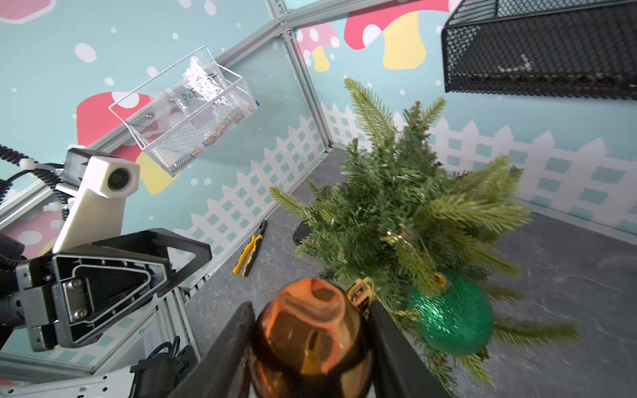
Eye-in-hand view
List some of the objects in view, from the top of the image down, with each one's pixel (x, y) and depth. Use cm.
white wire basket: [196, 100], 52.1 cm
small artificial christmas tree: [424, 234], 18.7 cm
yellow black pliers: [253, 247], 69.7 cm
green ornament ball: [459, 320], 15.7 cm

